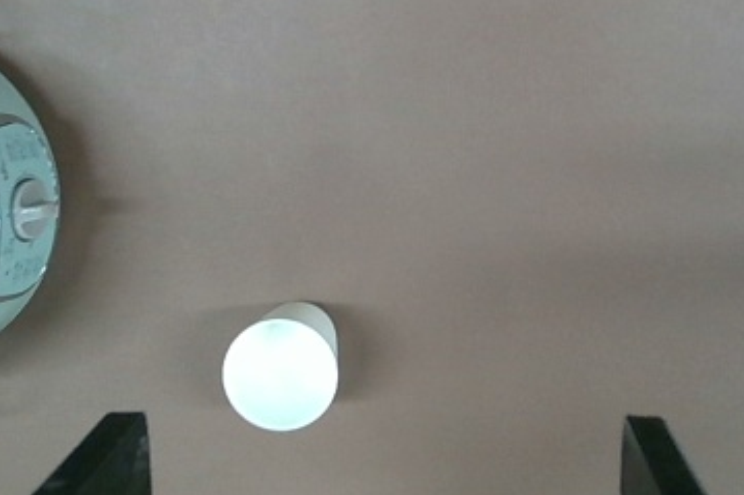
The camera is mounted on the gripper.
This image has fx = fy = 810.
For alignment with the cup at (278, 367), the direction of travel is left.
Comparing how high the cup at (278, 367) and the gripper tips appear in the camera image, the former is higher.
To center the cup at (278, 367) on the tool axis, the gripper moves 0.093 metres left and 0.108 metres down.
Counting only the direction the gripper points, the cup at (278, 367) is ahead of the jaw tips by 0.353 metres.
